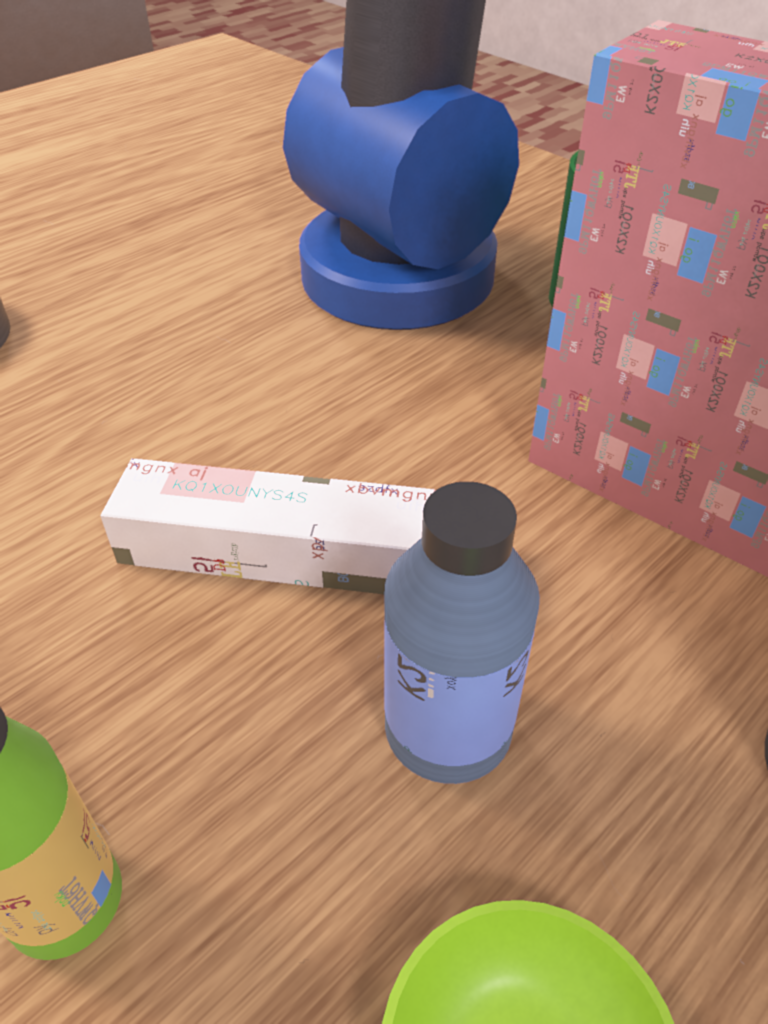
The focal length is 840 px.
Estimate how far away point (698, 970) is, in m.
0.290
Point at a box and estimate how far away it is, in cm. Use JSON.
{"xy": [262, 524], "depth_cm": 39.1}
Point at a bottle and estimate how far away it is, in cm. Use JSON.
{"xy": [458, 636], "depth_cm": 27.3}
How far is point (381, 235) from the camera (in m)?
0.522
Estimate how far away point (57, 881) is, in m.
0.261
